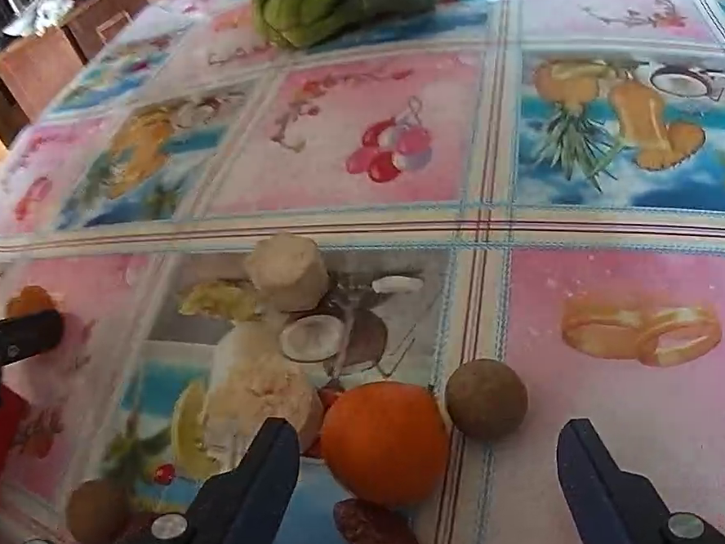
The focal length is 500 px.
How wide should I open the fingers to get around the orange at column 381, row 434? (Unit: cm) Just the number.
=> 3.2
